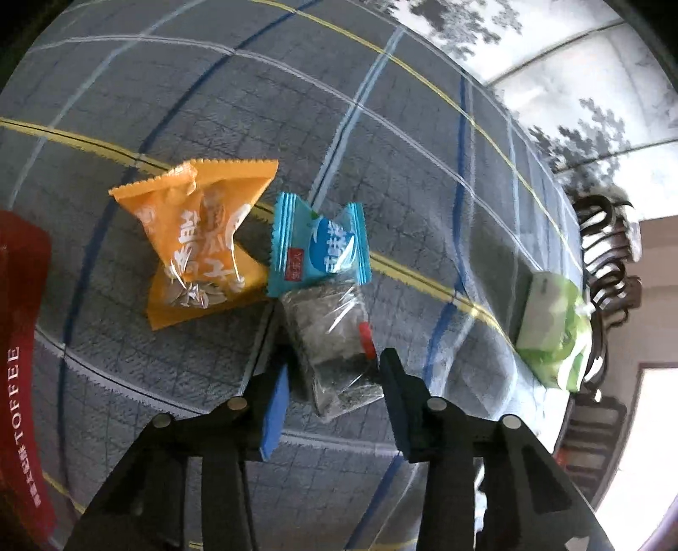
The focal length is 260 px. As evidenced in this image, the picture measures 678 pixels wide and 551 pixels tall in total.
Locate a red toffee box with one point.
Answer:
(21, 360)

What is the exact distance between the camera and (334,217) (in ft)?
0.469

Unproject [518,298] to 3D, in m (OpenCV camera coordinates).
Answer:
(0.186, 0.011, 0.223)

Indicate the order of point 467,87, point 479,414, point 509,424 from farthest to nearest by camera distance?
point 467,87
point 479,414
point 509,424

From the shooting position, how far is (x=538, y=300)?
0.214 metres

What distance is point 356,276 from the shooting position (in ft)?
0.414

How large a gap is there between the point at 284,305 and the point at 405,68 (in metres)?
0.260

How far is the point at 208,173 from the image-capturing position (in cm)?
8.3

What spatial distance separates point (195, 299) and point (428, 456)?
10.0cm

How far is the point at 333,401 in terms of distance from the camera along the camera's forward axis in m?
0.109

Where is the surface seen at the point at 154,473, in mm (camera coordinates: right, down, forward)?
(-50, 50, 44)

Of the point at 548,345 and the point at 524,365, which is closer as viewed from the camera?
the point at 548,345

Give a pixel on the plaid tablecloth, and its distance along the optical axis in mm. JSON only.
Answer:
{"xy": [382, 127], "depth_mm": 164}

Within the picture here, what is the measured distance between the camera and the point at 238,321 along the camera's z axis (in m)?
0.119

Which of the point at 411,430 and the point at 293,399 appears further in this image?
the point at 293,399

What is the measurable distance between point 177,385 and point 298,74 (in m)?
0.210

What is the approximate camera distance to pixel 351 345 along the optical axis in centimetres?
11.4

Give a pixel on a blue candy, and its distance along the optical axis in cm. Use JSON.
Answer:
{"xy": [318, 246], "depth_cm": 11.2}

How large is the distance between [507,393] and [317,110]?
0.269 meters

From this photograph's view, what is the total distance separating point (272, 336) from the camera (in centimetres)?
12.5

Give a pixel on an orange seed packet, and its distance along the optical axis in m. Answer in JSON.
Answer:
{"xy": [199, 237], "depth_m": 0.087}
